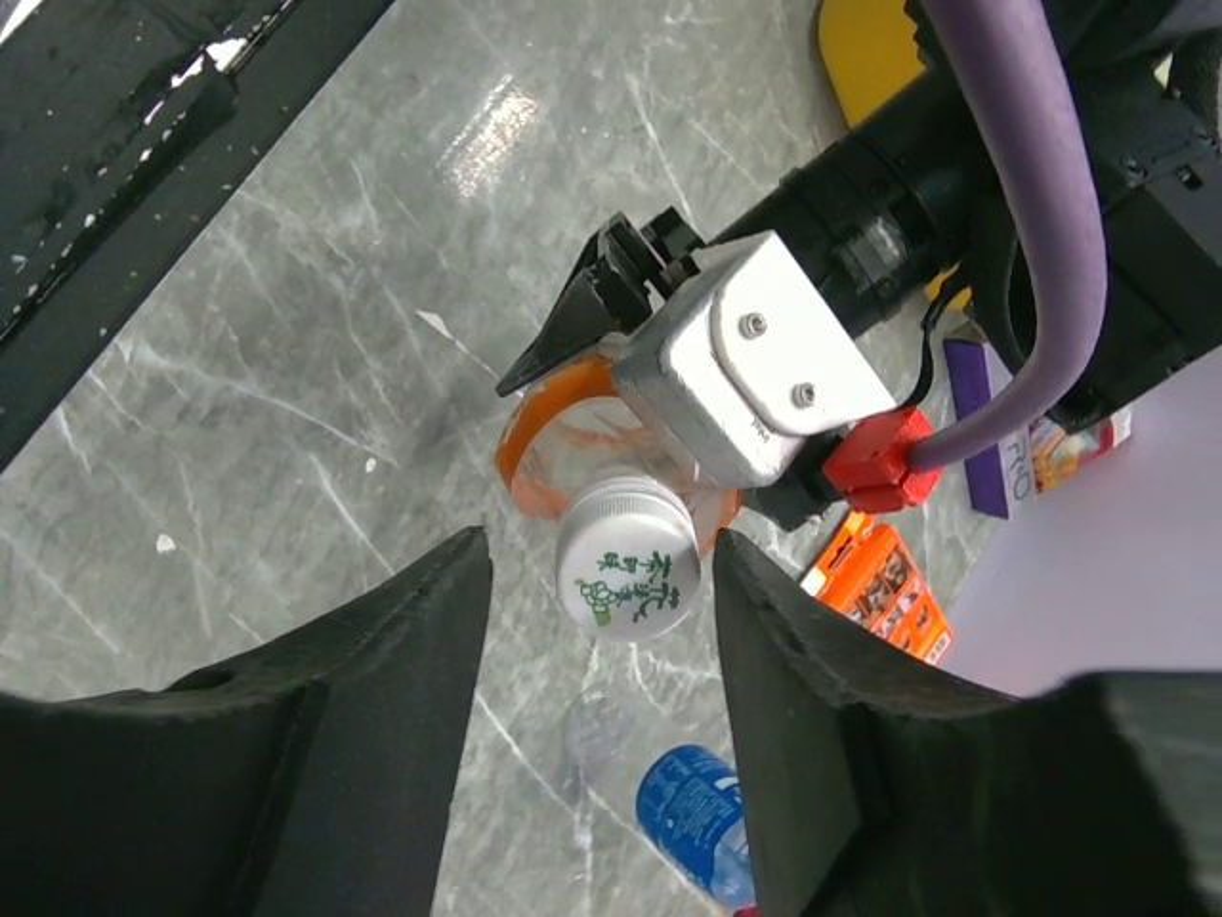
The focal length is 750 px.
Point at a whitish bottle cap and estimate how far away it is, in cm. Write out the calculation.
Location: (627, 558)
Edge pixels: (556, 554), (697, 554)
Span in pixels = 697 − 556 = 141 px
Physical span ≈ 2.8 cm
Depth = focal length × physical span / span in pixels = 750 × 2.8 / 141 = 14.9 cm
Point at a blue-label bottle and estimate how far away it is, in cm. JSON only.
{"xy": [692, 816], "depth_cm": 40.7}
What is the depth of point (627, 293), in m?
0.21
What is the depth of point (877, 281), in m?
0.22
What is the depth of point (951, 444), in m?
0.14
